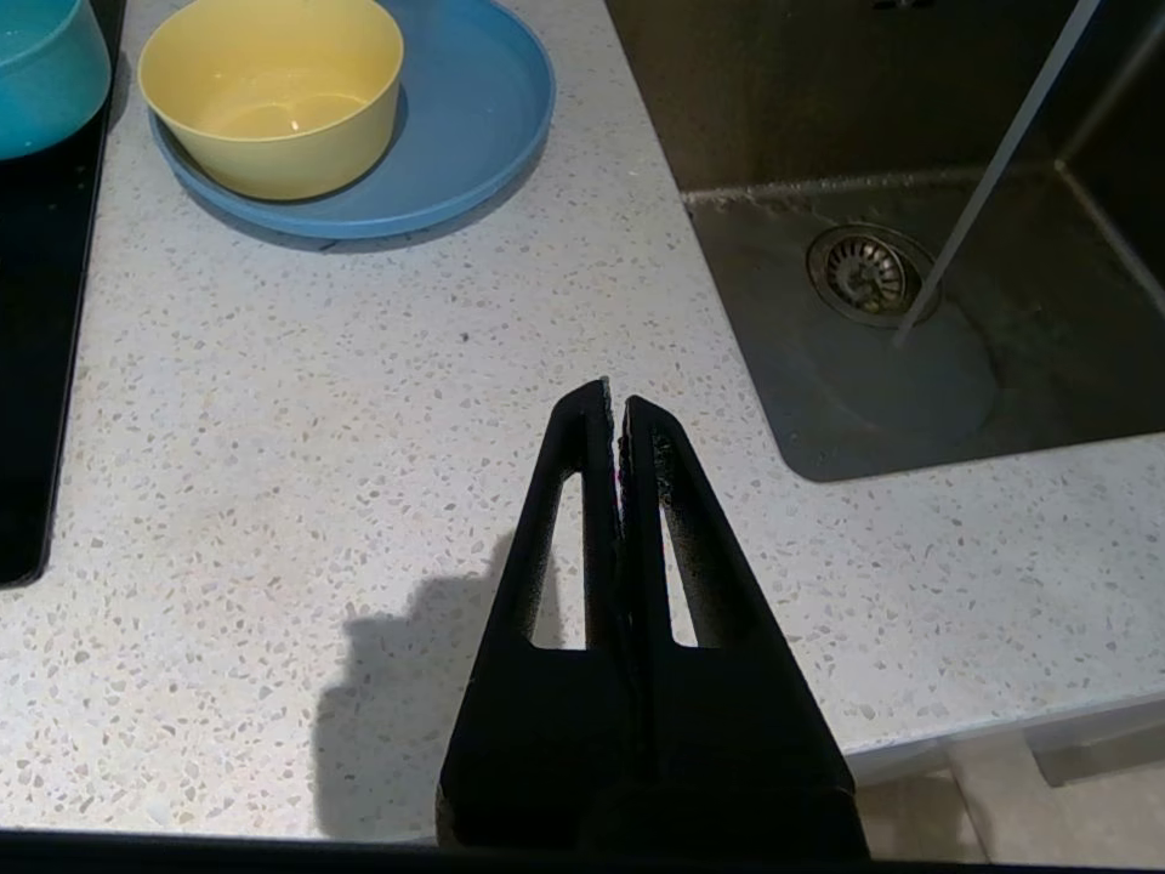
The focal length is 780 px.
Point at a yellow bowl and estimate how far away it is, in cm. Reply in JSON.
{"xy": [273, 90], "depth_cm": 39.5}
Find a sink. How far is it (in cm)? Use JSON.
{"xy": [966, 389], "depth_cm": 59.4}
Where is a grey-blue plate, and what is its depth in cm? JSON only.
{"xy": [482, 108], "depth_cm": 40.2}
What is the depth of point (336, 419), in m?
0.316
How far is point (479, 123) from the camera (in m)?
0.396
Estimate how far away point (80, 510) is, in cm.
29.1
